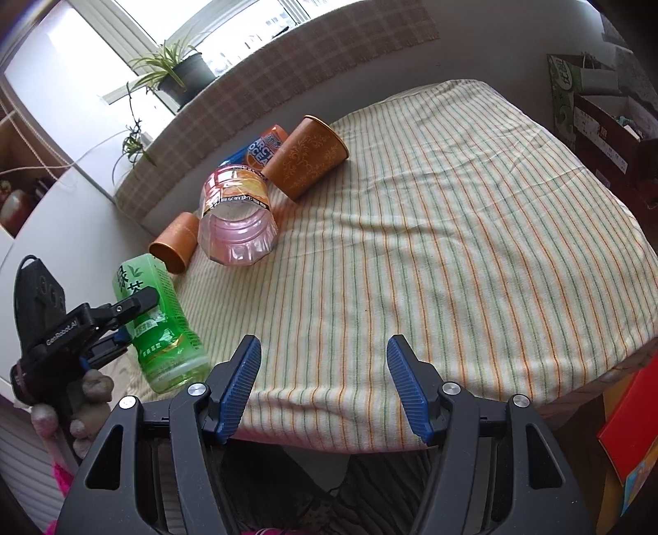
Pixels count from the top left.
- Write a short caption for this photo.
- Gripper facing cups on a striped tablecloth
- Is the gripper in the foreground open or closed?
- The gripper is open, with a wide gap between its two blue-tipped fingers.
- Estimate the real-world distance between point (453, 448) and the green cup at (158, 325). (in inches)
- about 8.0 in
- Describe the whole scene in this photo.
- A wide-angle view looks down on a table covered with a striped cloth, with brown cups, a clear pink-tinted container, a green labelled plastic bottle piece and a blue and orange item grouped on the left. A black gripper with blue pads reaches in from the bottom, and a gloved hand holds another black device at the left. Behind the table are a window with a potted plant and, on the right, some boxes.
